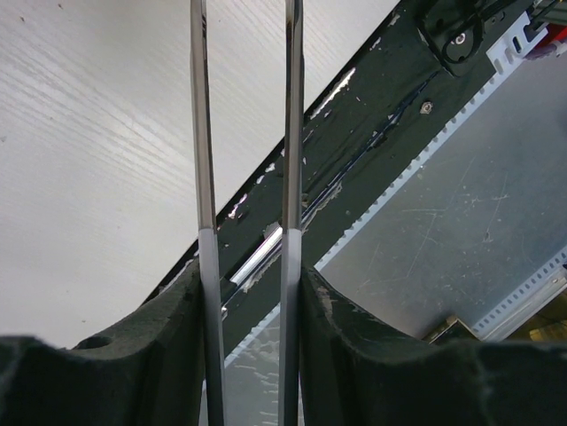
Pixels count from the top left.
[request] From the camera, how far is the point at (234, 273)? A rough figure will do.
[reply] Looks like 35 cm.
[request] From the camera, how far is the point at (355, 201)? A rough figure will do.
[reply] Looks like 35 cm.
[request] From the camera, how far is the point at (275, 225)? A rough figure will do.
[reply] Looks like 34 cm.
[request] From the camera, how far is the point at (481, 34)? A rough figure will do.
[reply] Looks like 30 cm.
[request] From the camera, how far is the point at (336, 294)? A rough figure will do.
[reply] Looks like 10 cm.
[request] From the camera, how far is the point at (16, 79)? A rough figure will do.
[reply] Looks like 20 cm.
